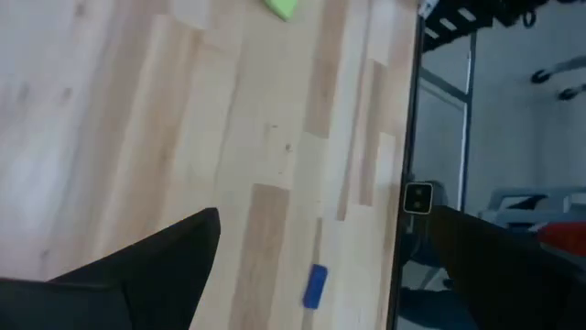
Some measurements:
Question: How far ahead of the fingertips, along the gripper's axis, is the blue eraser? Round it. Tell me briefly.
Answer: Something like 20 centimetres.

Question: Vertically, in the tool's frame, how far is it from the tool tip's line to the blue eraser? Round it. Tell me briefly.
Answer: Around 19 centimetres down, I think.

